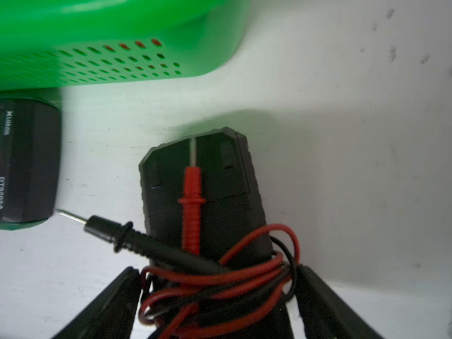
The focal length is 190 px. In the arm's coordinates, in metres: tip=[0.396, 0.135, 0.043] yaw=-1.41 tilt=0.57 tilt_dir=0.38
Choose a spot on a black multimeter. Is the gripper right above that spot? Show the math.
Black multimeter: at (225, 182)
Going straight down, the gripper lands at: (217, 276)
Error right in the picture ≈ 0.004 m
Error up in the picture ≈ 0.044 m
Picture right, in the arm's axes = (cos(yaw), sin(yaw)) = (cos(-1.41), sin(-1.41)) = (0.160, -0.987)
Picture up, in the arm's axes = (-sin(yaw), cos(yaw)) = (0.987, 0.160)
Move = error right × picture right + error up × picture up = 0.004 × (0.160, -0.987) + 0.044 × (0.987, 0.160) = (0.044, 0.003) m
Target = tip + move = (0.396, 0.135) + (0.044, 0.003) = (0.440, 0.138) m
Length of the move = √(0.044² + 0.003²) = 0.044 m
Lined up (within 0.02 m)? 0.044 ≥ 0.02, so no
